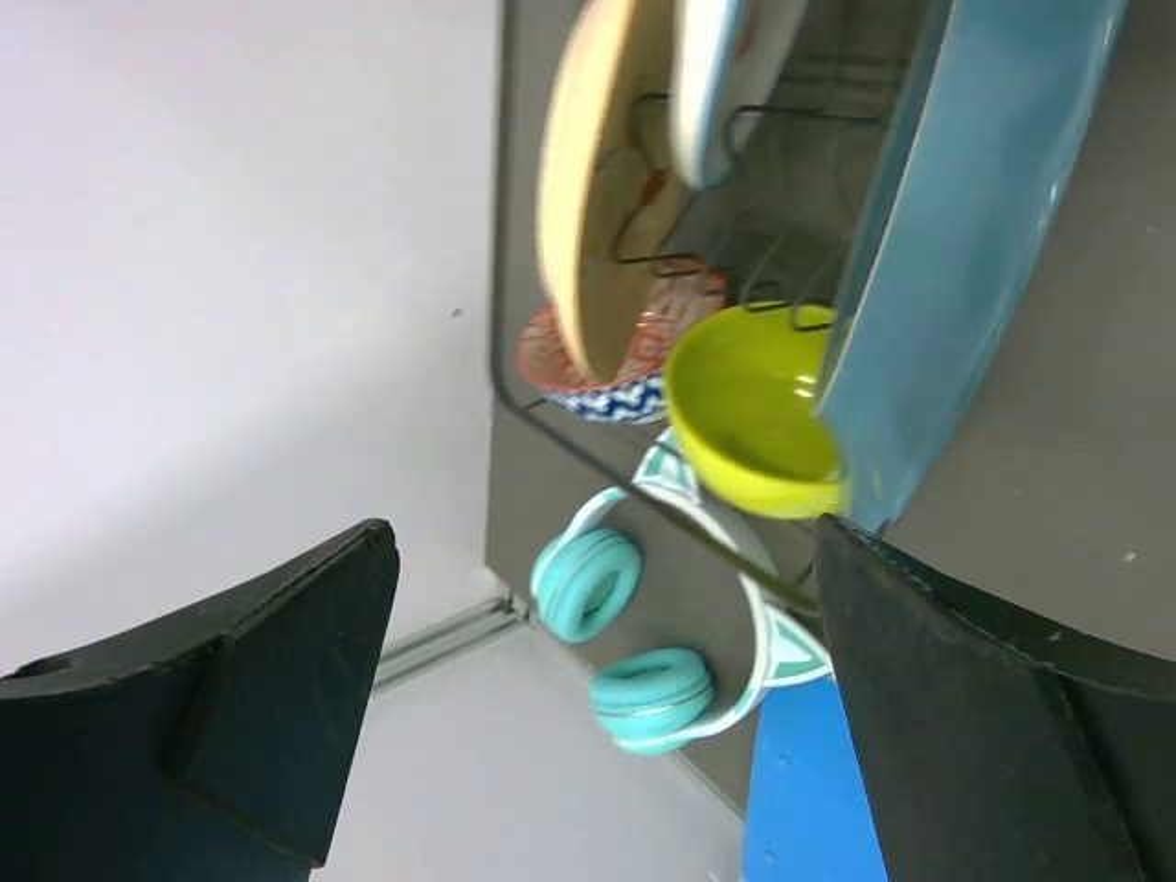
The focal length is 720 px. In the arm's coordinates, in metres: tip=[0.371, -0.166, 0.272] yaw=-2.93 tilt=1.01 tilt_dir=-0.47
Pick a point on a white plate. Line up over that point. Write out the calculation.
White plate: pixel (721, 37)
Where the gripper would land: (1073, 370)
Error right in the image ≈ -0.030 m
Error up in the image ≈ 0.105 m
Image right, in the arm's axes = (cos(yaw), sin(yaw)) = (cos(-2.93), sin(-2.93)) = (-0.978, -0.210)
Image up, in the arm's axes = (-sin(yaw), cos(yaw)) = (0.210, -0.978)
Move = error right · image right + error up · image up = -0.030 · (-0.978, -0.210) + 0.105 · (0.210, -0.978) = (0.051, -0.096) m
New position = tip + move = (0.371, -0.166) + (0.051, -0.096) = (0.422, -0.262) m
Length of the move = √(0.051² + (-0.096)²) = 0.109 m
Lined up before moving (within 0.02 m)? 0.109 ≥ 0.02, so no
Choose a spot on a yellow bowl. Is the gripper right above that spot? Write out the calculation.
Yellow bowl: pixel (741, 372)
Where the gripper would land: (1073, 370)
Error right in the image ≈ -0.109 m
Error up in the image ≈ -0.007 m
Image right, in the arm's axes = (cos(yaw), sin(yaw)) = (cos(-2.93), sin(-2.93)) = (-0.978, -0.210)
Image up, in the arm's axes = (-sin(yaw), cos(yaw)) = (0.210, -0.978)
Move = error right · image right + error up · image up = -0.109 · (-0.978, -0.210) + (-0.007) · (0.210, -0.978) = (0.105, 0.030) m
New position = tip + move = (0.371, -0.166) + (0.105, 0.030) = (0.476, -0.136) m
Length of the move = √(0.105² + 0.030²) = 0.109 m
Lined up (within 0.02 m)? 0.109 ≥ 0.02, so no
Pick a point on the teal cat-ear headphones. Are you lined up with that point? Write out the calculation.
Teal cat-ear headphones: pixel (655, 697)
Where the gripper would land: (1073, 370)
Error right in the image ≈ -0.186 m
Error up in the image ≈ -0.240 m
Image right, in the arm's axes = (cos(yaw), sin(yaw)) = (cos(-2.93), sin(-2.93)) = (-0.978, -0.210)
Image up, in the arm's axes = (-sin(yaw), cos(yaw)) = (0.210, -0.978)
Move = error right · image right + error up · image up = -0.186 · (-0.978, -0.210) + (-0.240) · (0.210, -0.978) = (0.132, 0.274) m
New position = tip + move = (0.371, -0.166) + (0.132, 0.274) = (0.503, 0.108) m
Length of the move = √(0.132² + 0.274²) = 0.304 m
Lined up (within 0.02 m)? 0.304 ≥ 0.02, so no
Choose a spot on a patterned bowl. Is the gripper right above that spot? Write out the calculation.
Patterned bowl: pixel (684, 302)
Where the gripper would land: (1073, 370)
Error right in the image ≈ -0.166 m
Error up in the image ≈ 0.018 m
Image right, in the arm's axes = (cos(yaw), sin(yaw)) = (cos(-2.93), sin(-2.93)) = (-0.978, -0.210)
Image up, in the arm's axes = (-sin(yaw), cos(yaw)) = (0.210, -0.978)
Move = error right · image right + error up · image up = -0.166 · (-0.978, -0.210) + 0.018 · (0.210, -0.978) = (0.166, 0.017) m
New position = tip + move = (0.371, -0.166) + (0.166, 0.017) = (0.537, -0.149) m
Length of the move = √(0.166² + 0.017²) = 0.167 m
Lined up (within 0.02 m)? 0.167 ≥ 0.02, so no
